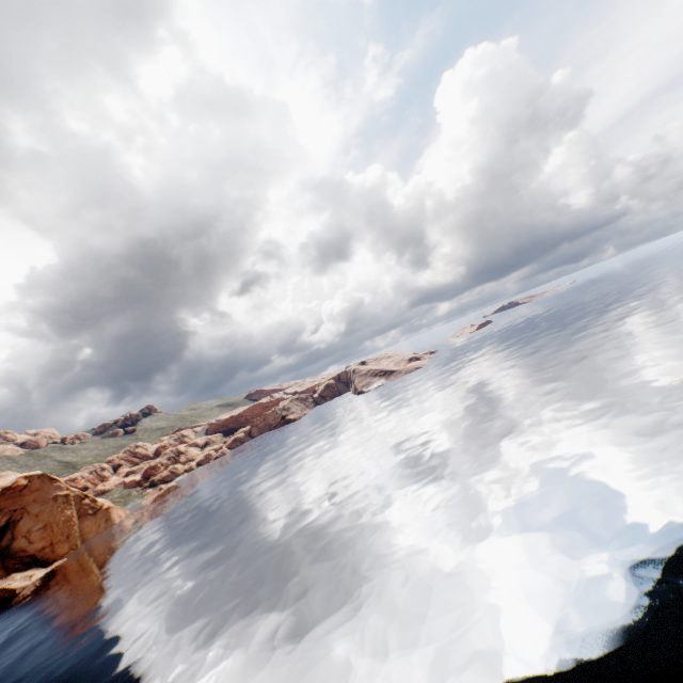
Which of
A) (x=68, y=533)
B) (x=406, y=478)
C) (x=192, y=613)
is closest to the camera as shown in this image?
(x=192, y=613)

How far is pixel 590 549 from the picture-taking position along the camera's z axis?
67.5ft

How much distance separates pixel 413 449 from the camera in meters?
49.3

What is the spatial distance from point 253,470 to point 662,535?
74.0 m

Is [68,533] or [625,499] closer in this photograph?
[625,499]

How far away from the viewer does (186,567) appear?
138 ft

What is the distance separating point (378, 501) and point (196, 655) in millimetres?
20364

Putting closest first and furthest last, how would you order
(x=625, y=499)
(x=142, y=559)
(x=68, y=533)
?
1. (x=625, y=499)
2. (x=142, y=559)
3. (x=68, y=533)

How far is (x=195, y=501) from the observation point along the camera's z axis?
2889 inches

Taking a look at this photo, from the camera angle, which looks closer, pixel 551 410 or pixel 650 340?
pixel 551 410

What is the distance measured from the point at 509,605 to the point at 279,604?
17967 mm

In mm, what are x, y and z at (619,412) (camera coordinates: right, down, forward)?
(28670, 7319, 35219)

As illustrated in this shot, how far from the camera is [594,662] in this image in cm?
1485

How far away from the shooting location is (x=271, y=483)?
62281 mm

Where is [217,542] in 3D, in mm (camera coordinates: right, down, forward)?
(-16633, 26913, 45688)

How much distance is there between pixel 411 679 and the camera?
17.4 m

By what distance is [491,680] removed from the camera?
15.8m

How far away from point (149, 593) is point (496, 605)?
39045 millimetres

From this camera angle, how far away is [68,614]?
141 feet

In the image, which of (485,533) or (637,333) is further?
(637,333)

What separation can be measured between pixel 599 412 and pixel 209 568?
46.8 m

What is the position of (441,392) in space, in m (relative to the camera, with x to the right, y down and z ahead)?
(22.83, 11.60, 78.12)

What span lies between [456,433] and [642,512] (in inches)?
1071
